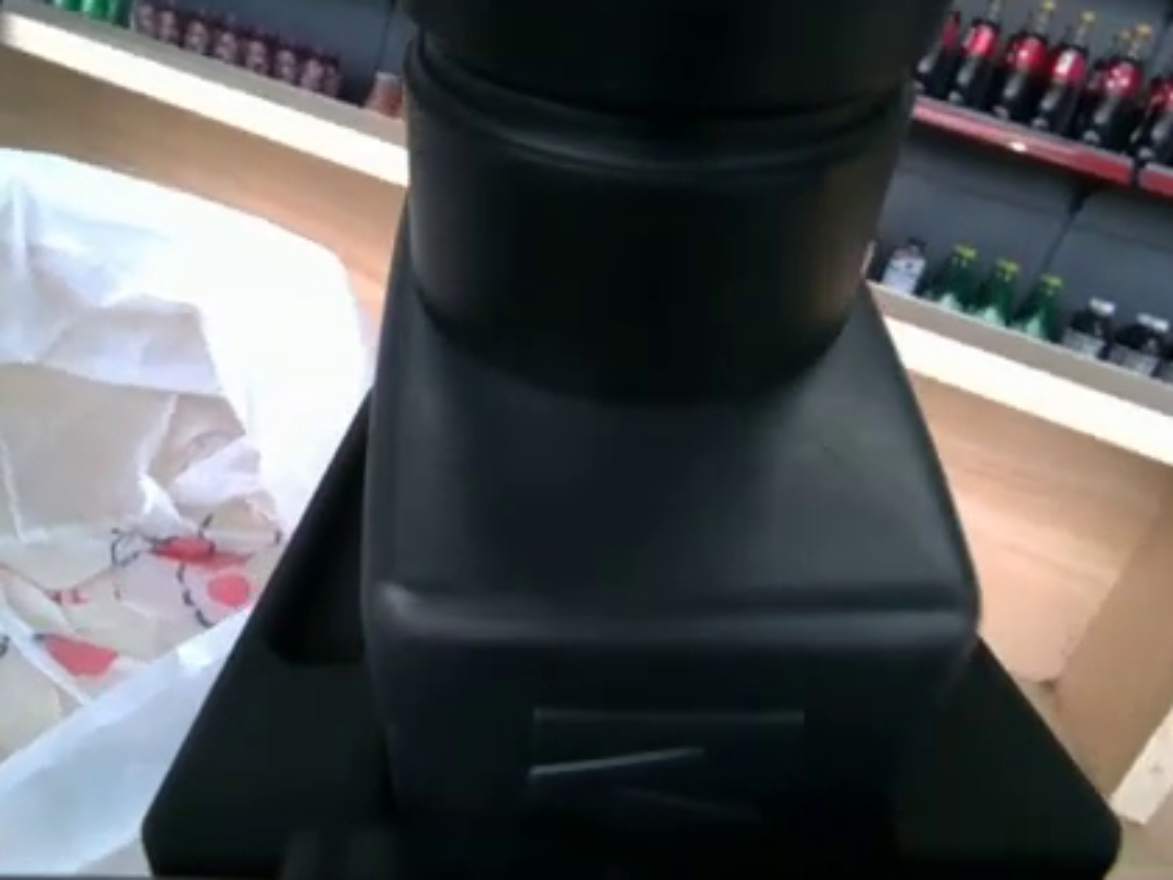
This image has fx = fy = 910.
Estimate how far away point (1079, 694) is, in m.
0.456
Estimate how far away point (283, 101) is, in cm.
48.5
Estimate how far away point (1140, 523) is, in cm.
46.2
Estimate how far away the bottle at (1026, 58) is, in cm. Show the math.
Actual size ~ 23.9 cm
Edges: (1008, 118), (1044, 0)
Size in pixels = sqrt((1044 - 1008)**2 + (118 - 0)**2) = 123 px
Distance = focal length * actual size / size in pixels = 910 * 23.9 / 123 = 176.8 cm
